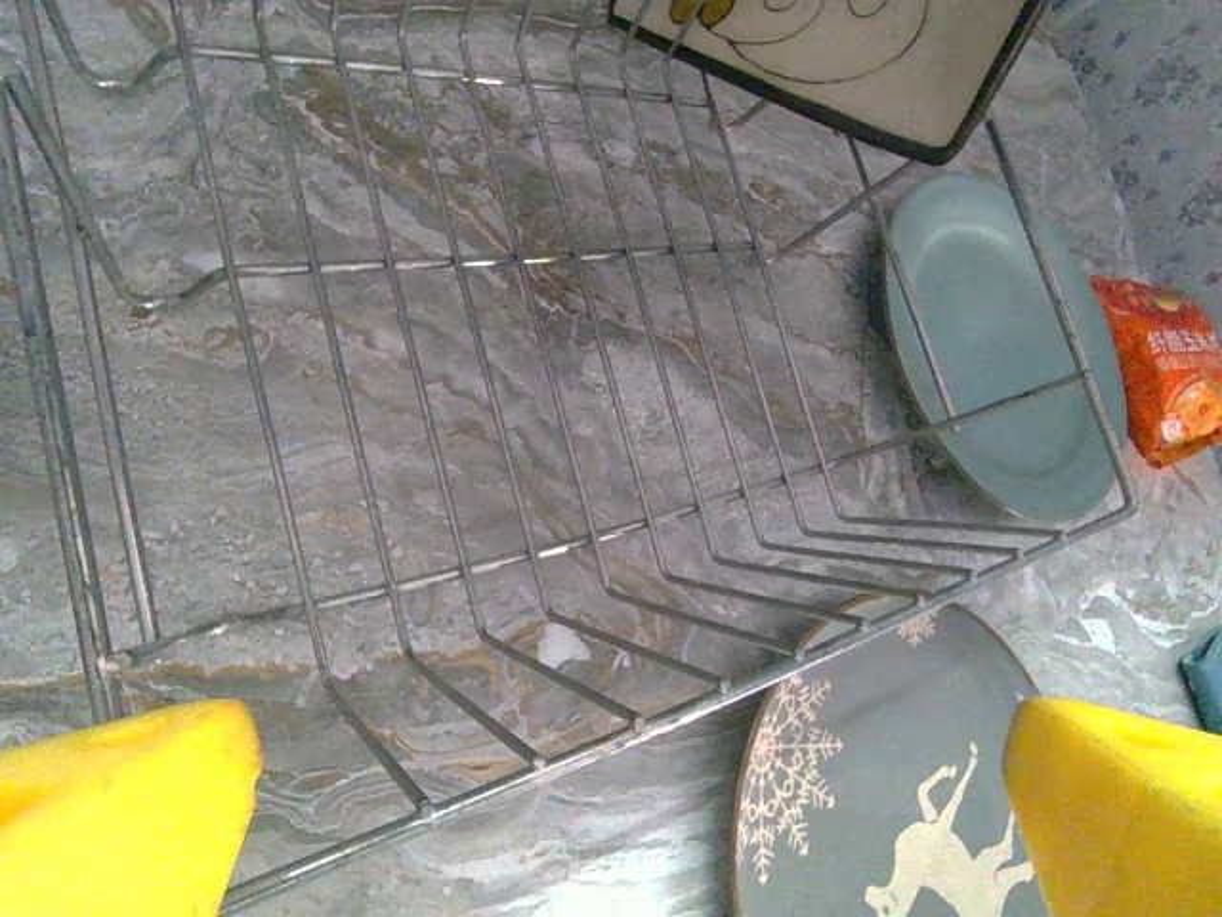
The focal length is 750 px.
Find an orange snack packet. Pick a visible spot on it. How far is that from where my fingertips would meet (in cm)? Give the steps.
Where the fingertips would meet: pixel (630, 741), depth ≈ 9.3 cm
Orange snack packet: pixel (1169, 352), depth ≈ 50.3 cm
Ahead = object depth - fingertip depth = 50.3 - 9.3 = 41.0 cm
Right of the fingertips ≈ 37.2 cm
Down from the fingertips ≈ -10.8 cm
Distance = √(ahead² + right² + down²) = √(41.0² + 37.2² + (-10.8)²) = 56.4 cm
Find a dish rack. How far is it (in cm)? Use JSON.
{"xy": [604, 482], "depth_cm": 31.6}
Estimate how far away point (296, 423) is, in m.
0.262
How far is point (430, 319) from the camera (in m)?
0.296
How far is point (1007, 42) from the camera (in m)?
0.243
